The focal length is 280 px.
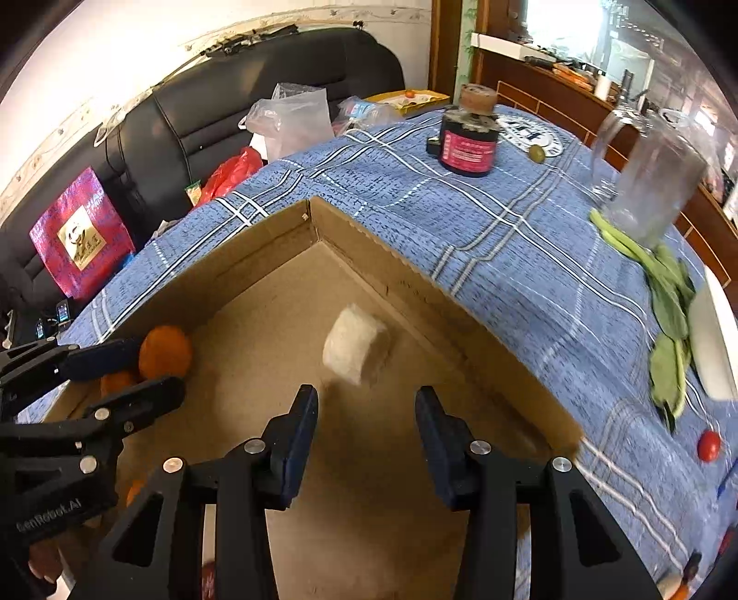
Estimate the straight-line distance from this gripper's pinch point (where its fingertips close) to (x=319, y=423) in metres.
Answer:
0.029

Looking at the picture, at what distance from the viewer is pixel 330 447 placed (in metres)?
0.127

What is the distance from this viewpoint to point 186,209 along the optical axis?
72.8 centimetres

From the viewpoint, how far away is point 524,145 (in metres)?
0.271

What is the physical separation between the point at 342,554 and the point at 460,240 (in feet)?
0.676

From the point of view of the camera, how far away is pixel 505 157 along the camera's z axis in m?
0.256

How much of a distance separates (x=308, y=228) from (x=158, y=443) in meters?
0.169

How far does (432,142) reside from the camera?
23.6 centimetres

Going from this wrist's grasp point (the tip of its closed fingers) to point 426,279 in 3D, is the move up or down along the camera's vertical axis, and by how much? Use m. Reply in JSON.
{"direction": "up", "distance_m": 0.054}

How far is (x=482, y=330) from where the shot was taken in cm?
11.5

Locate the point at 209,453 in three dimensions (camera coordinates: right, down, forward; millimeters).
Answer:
(-84, 72, 123)

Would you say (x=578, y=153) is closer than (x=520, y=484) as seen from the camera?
No

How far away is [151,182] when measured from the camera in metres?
0.626

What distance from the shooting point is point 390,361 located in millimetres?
148

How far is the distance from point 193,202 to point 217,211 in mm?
713

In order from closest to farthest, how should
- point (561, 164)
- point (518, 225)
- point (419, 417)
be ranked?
1. point (419, 417)
2. point (518, 225)
3. point (561, 164)

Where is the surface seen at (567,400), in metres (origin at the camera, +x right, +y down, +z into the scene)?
(0.122, 0.049, 0.133)

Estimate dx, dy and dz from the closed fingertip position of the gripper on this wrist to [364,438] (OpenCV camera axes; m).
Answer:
(-0.001, 0.022, 0.000)

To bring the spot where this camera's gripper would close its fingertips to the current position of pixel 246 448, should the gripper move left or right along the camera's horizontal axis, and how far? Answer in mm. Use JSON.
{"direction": "left", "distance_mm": 37}

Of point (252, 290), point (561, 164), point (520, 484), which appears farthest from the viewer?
point (561, 164)

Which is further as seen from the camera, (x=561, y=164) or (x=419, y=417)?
(x=561, y=164)

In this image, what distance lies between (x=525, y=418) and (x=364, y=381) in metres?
0.082

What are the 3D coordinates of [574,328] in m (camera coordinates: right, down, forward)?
(0.120, 0.006, 0.129)

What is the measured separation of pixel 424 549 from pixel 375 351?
0.103m

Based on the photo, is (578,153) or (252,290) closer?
(252,290)

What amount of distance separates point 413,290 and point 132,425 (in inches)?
5.64

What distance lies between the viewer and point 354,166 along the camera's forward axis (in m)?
0.229
